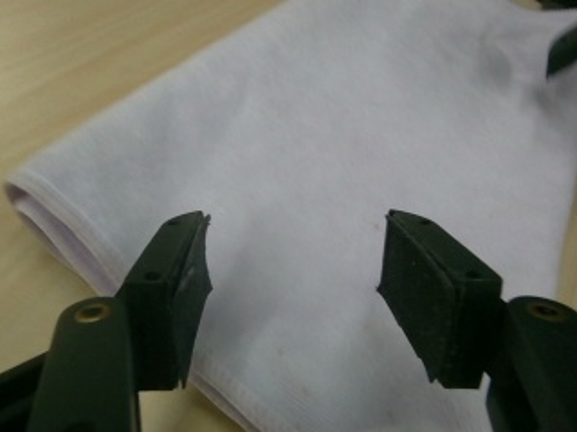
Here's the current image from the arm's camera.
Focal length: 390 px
Q: nearer the camera? point (505, 121) or the towel at (345, 153)
A: towel at (345, 153)
Q: Need depth of point (208, 83) from the camera. Measure in meters. Leave out the unit.
A: 0.187
Q: Give the 3D distance separating point (208, 83) and point (278, 411). Measure in meters. Leave out the unit.
A: 0.146
Q: Please report the distance between the lens and point (294, 155). Measure in meters. Leave out the unit.
A: 0.189
Q: How far off is point (67, 274) from whoever took this picture? Measure in meters. Leave out the unit.
A: 0.140
Q: Point (294, 155) and the towel at (345, 153): distance? Measure in meters. Leave out the unit.
A: 0.028
